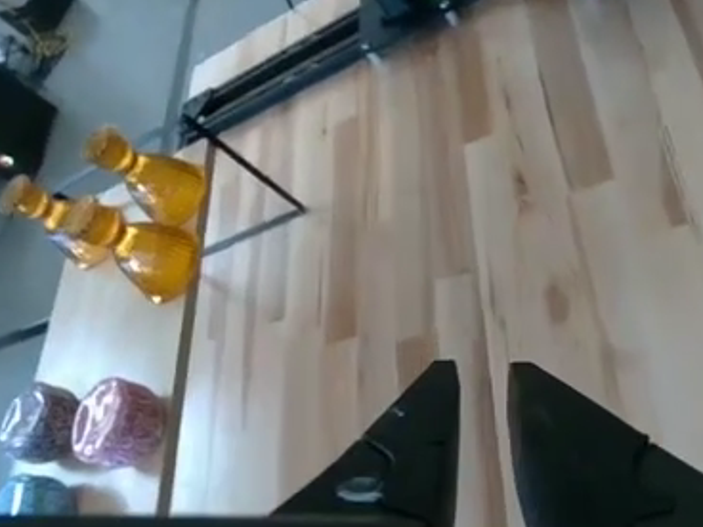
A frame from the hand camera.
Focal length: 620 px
For the fingertips to be even with the pink holder @ x=123, y=413, the arm must advance 27.4 centimeters.
To bring the tool in line with the pink holder @ x=123, y=413, nudge it left.
Per the wrist feed, pointing the jaws at the pink holder @ x=123, y=413 needs a move down.
